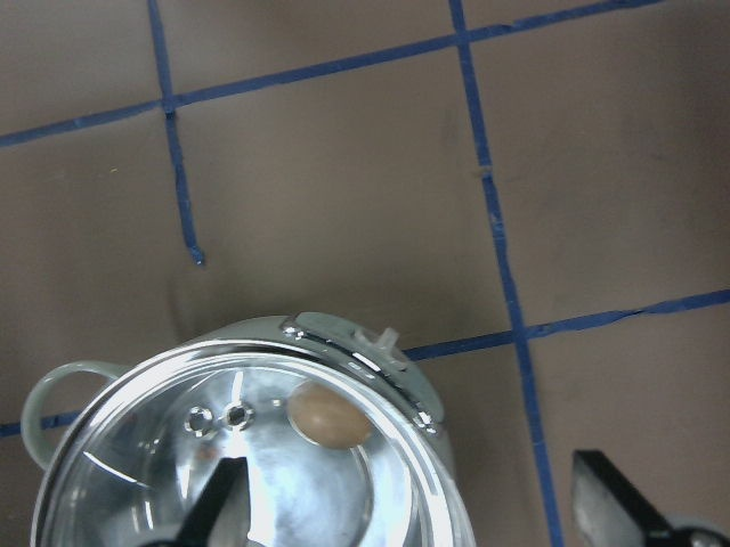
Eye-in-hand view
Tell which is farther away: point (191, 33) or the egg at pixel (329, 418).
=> I think point (191, 33).
